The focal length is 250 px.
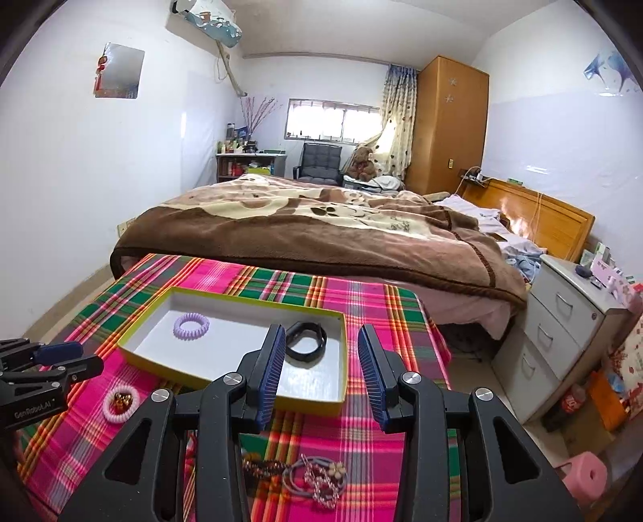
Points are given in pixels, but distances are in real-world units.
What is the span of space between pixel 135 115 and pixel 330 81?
224.2 cm

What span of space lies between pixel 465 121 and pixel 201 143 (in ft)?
8.484

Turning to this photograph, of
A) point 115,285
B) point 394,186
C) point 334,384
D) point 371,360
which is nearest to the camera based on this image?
point 371,360

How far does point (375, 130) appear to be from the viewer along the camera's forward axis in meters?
2.572

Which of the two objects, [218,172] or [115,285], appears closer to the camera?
[115,285]

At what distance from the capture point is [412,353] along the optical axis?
32.2cm

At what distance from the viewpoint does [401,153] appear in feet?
8.335

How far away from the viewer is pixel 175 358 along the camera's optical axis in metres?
0.261

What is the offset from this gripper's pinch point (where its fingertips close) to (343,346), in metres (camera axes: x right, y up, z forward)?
(0.029, -0.062, 0.177)

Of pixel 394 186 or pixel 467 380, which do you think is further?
pixel 394 186

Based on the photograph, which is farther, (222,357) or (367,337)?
(222,357)

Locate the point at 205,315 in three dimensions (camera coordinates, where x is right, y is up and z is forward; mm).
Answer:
(-174, -70, 346)

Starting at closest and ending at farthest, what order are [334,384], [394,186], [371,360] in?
[371,360] < [334,384] < [394,186]

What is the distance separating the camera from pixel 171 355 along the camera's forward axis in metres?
0.265

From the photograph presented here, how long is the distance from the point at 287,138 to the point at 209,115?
1.011 metres

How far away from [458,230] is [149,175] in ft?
7.049

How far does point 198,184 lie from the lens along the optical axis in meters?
2.224

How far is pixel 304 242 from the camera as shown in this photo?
0.820 m

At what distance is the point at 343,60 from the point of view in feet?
7.263

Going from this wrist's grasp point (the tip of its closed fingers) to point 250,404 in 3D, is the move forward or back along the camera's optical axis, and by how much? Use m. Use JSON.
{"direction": "back", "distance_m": 0.059}

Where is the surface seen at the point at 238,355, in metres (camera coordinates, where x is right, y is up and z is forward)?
(-0.102, -0.108, 0.288)

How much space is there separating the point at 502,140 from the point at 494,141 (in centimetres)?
13.1

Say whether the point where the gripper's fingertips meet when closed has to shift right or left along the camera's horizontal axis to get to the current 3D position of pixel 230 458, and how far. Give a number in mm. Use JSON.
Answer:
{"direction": "left", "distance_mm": 23}

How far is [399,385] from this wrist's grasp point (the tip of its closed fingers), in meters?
0.060

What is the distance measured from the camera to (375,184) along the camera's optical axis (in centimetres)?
251.1

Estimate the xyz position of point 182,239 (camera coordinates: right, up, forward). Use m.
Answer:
(-0.475, 0.103, 0.761)

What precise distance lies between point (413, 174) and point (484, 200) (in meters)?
0.948
